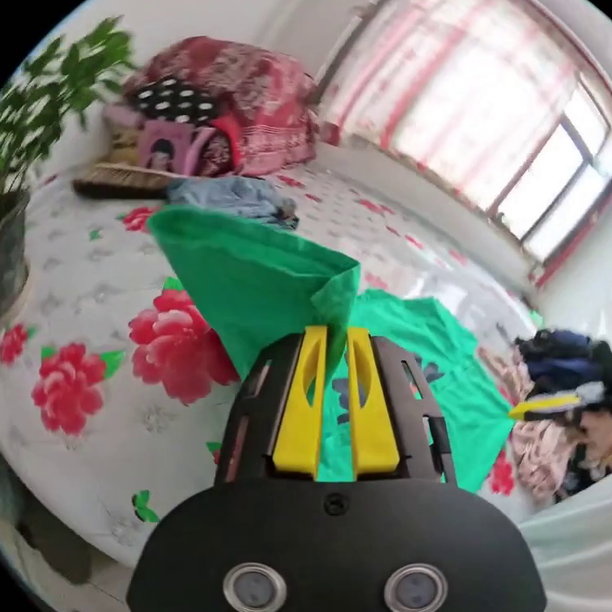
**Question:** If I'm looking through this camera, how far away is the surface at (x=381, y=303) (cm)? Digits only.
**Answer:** 60.5

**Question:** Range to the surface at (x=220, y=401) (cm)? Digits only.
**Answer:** 30.0

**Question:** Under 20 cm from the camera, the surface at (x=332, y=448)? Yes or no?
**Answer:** No.

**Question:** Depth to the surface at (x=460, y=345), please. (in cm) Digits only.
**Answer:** 57.1

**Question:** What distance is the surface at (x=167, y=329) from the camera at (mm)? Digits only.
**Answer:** 350

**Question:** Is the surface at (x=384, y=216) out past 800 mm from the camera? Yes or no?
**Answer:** Yes.

